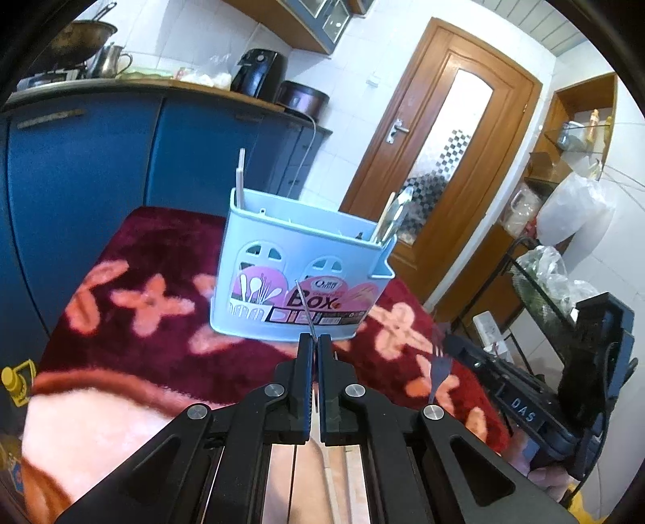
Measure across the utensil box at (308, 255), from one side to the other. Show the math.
Physical size ≈ 15.4 cm
Opposite edges: (292, 341), (317, 207)
Size in the image = √((317 - 292)² + (341 - 207)²) = 136 px
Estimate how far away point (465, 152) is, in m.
1.220
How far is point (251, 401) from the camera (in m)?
0.074
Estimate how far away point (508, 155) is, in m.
1.101
